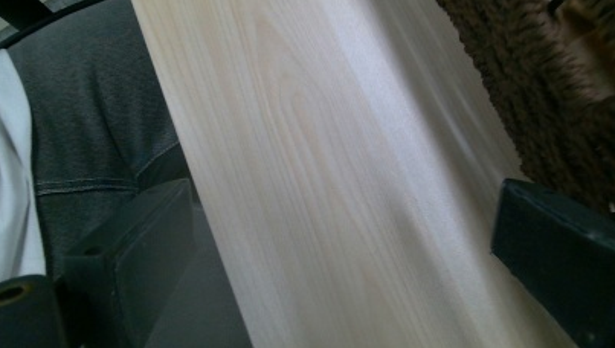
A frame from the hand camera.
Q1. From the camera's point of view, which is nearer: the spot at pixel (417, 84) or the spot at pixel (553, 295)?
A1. spot at pixel (553, 295)

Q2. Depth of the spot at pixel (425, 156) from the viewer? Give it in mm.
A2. 168

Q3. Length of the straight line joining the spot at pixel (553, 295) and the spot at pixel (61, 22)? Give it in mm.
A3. 423

